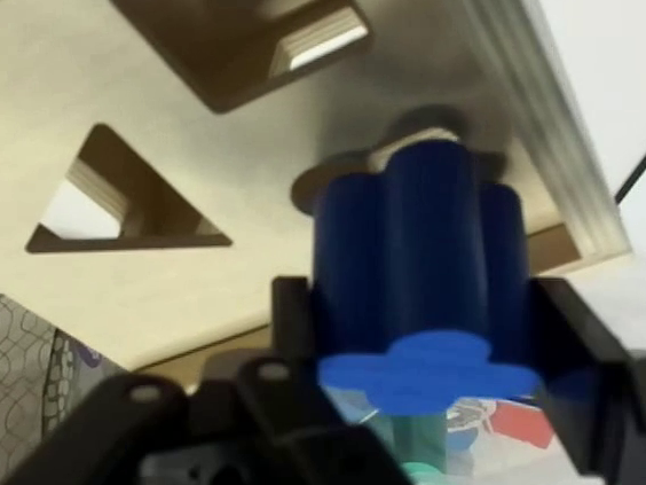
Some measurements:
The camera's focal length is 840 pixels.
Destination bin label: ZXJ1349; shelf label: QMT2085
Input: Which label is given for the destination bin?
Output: ZXJ1349
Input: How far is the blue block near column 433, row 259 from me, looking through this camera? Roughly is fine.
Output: Around 146mm.
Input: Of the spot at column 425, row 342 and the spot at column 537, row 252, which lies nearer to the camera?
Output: The spot at column 425, row 342, by the look of it.
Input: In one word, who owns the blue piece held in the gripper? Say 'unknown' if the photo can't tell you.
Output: Unknown
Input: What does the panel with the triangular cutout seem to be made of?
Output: Light-coloured wood, probably plywood
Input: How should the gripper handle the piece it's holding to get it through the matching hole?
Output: Keep a firm grip, turn it until its rounded lobes line up with the hole, then lower it gently.
